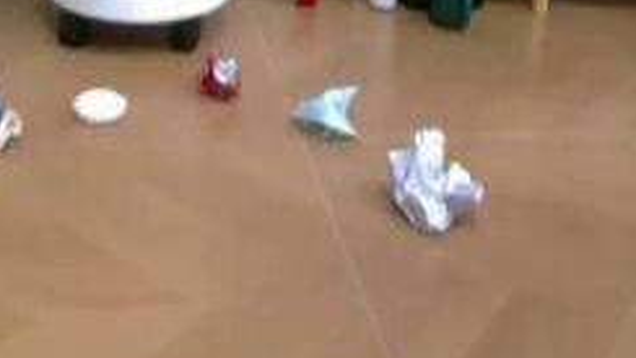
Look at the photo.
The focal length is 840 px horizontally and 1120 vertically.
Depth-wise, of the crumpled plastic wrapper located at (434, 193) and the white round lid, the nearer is the crumpled plastic wrapper.
